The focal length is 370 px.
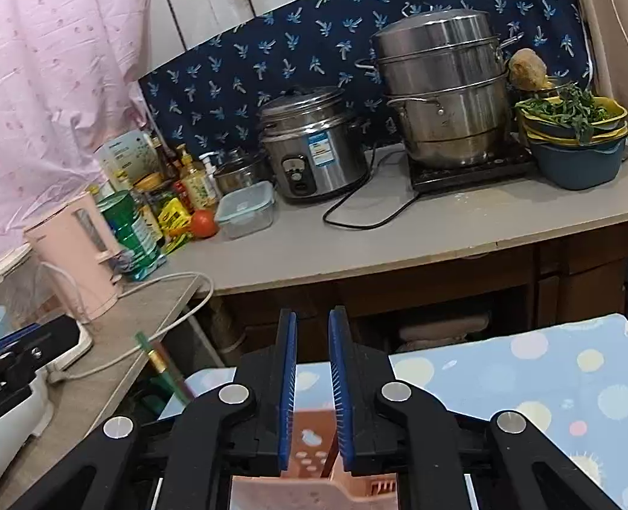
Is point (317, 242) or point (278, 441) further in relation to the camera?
point (317, 242)

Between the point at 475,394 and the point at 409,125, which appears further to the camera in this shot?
the point at 409,125

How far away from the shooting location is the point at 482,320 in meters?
1.083

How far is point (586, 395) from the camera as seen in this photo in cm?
31.1

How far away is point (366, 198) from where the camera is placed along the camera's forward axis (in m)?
0.877

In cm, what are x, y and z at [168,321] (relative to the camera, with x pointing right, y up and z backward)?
(-26.1, -12.4, -63.4)

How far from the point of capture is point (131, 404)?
650mm

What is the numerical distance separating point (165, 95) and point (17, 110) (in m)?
0.572

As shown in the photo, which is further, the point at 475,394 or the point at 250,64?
the point at 250,64

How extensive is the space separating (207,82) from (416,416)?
1256 millimetres

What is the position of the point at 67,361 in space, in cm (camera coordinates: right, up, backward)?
(-45.3, -20.6, -56.4)

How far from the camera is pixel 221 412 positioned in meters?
0.072

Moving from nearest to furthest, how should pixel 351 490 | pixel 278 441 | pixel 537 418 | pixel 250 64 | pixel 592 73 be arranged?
1. pixel 278 441
2. pixel 351 490
3. pixel 537 418
4. pixel 592 73
5. pixel 250 64

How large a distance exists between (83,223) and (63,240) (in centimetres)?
6.6

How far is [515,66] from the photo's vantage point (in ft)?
2.307

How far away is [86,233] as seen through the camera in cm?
70.5

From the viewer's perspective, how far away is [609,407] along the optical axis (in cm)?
28.2

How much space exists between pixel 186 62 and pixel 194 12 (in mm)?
214

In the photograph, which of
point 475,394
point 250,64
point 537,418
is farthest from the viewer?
point 250,64

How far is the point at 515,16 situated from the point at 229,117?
3.181 ft

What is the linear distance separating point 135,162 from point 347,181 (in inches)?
28.39

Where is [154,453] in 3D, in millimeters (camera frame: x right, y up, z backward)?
(-34, -43, -67)

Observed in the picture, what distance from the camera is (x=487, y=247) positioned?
1.890 ft
